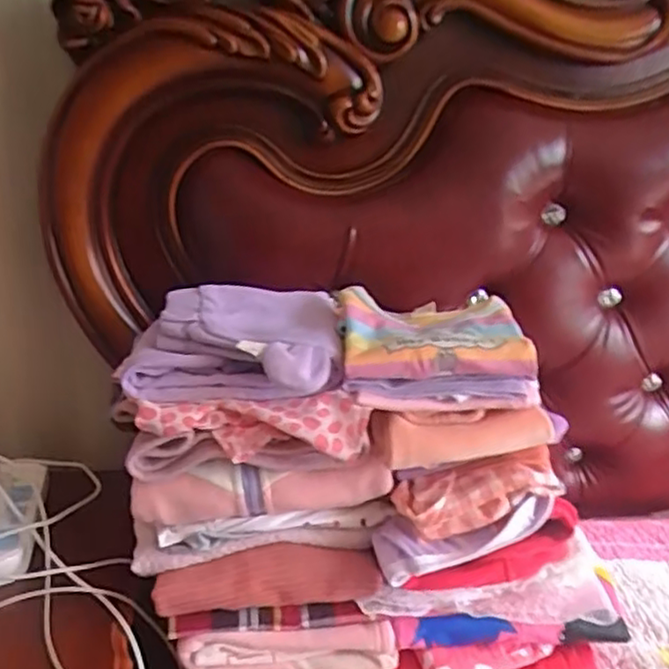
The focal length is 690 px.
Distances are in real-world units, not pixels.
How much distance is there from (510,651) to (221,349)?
1.238ft

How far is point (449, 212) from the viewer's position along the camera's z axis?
29.84 inches

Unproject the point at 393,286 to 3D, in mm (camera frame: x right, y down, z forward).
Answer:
(66, -53, 764)

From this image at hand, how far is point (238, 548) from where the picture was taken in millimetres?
613

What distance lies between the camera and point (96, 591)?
24.02 inches

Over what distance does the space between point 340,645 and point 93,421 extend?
367 mm

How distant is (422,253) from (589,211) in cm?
22.2

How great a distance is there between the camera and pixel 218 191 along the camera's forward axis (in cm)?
96.6

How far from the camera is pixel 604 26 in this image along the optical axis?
3.561 ft

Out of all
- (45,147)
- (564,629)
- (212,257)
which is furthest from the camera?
(212,257)

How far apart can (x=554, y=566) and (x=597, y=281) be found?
35.7cm

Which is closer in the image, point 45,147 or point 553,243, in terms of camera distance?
point 45,147

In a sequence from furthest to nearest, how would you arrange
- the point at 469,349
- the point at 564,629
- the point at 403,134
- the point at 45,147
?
the point at 403,134
the point at 45,147
the point at 564,629
the point at 469,349

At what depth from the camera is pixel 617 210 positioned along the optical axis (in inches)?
32.30

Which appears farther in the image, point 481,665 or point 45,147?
point 45,147

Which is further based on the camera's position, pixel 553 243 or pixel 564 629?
pixel 553 243

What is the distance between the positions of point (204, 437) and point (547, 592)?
351mm

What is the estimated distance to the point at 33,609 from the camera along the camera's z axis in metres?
0.585

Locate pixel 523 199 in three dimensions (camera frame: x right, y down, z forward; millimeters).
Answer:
(219, -156, 802)

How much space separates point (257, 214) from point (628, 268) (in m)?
0.501

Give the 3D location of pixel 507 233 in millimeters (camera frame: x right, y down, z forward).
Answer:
(199, -116, 797)

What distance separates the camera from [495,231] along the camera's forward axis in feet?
2.581

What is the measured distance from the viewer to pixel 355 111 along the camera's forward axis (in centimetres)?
81.7
